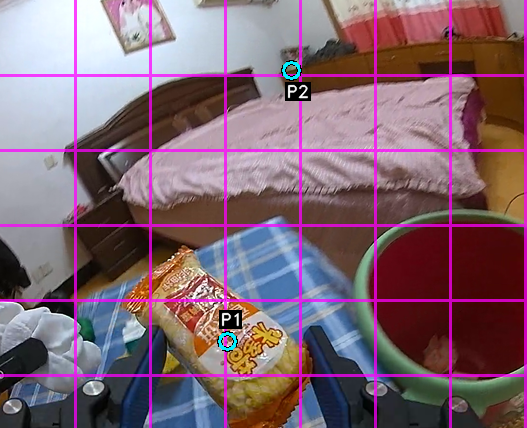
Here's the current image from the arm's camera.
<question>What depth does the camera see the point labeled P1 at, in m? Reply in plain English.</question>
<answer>The camera is separated from the point labeled P1 by 0.10m.</answer>
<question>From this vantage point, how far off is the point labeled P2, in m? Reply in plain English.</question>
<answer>From where the picture was taken, the point labeled P2 is about 3.28m away.</answer>
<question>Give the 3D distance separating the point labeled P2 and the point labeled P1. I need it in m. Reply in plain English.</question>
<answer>The point labeled P2 and the point labeled P1 sit about 3.67m from each other.</answer>
